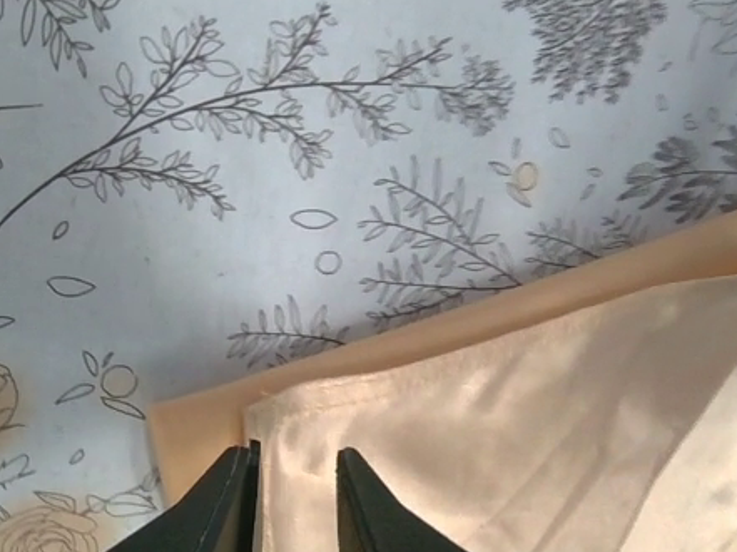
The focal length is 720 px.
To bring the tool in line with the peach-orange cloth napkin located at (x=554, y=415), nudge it right.
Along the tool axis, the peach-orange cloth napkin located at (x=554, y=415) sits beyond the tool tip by 1.9 inches.
